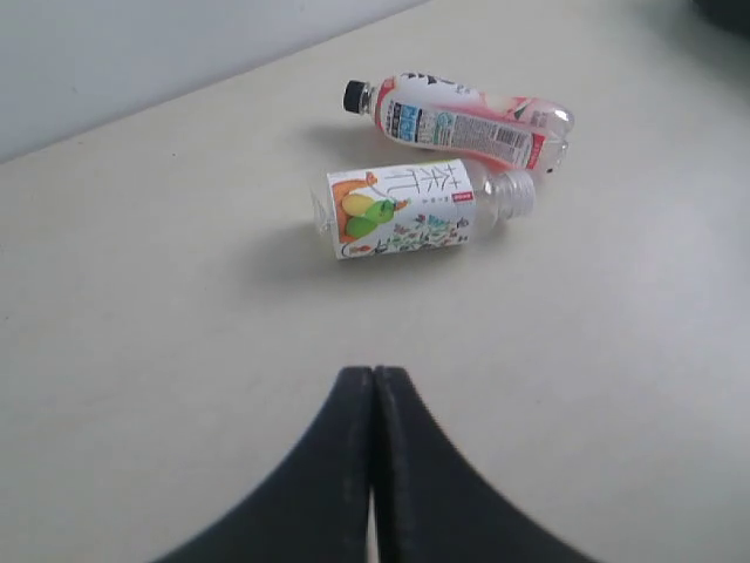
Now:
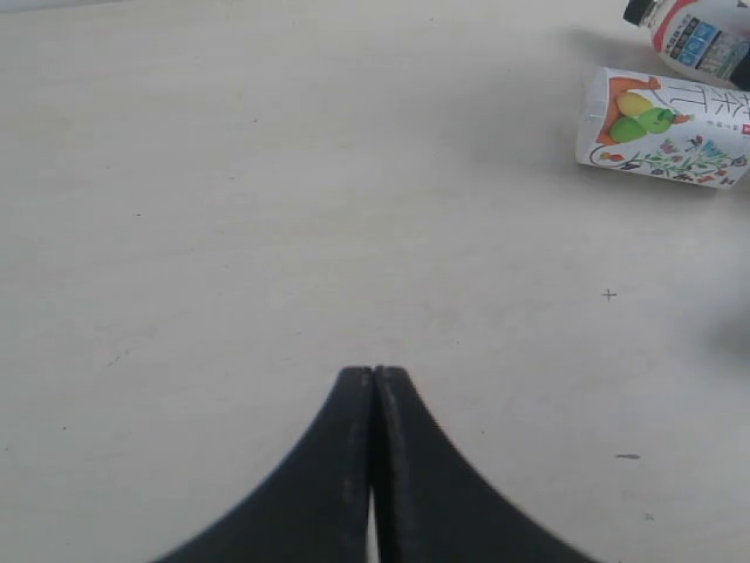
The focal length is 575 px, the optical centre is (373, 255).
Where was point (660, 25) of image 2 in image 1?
[374, 112]
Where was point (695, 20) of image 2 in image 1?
[398, 105]
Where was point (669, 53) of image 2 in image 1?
[391, 134]
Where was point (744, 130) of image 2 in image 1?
[455, 199]
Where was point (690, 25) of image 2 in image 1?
[396, 109]
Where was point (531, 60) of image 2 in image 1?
[277, 169]
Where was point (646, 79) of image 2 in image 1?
[364, 176]
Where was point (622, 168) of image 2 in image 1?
[375, 253]
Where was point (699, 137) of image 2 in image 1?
[420, 215]
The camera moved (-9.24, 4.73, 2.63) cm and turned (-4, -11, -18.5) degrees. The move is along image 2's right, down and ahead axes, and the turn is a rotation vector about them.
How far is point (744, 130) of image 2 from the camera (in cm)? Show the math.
Match in image 1: (455, 199)
Lens distortion: small
Without the rotation = (455, 199) rotated by (4, 11, 18.5) degrees = (593, 204)
Shift in x = 593 - 744 = -151 px
Pixels from centre = 593 - 373 = 220 px
Depth = (focal length · move right - pixels from centre · move ahead) / shift = (575 · (-9.24) - 220 · 2.63) / (-151) = (-5313 - 578.6) / (-151) = -5891.6 / (-151) = 39.0 cm
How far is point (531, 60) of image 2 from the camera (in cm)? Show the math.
Match in image 1: (277, 169)
Lens distortion: small
Without the rotation = (277, 169) rotated by (4, 11, 18.5) degrees = (425, 120)
Shift in x = 425 - 531 = -106 px
Pixels from centre = 425 - 373 = 52 px
Depth = (focal length · move right - pixels from centre · move ahead) / shift = (575 · (-9.24) - 52 · 2.63) / (-106) = (-5313 - 136.76) / (-106) = -5449.76 / (-106) = 51.4 cm
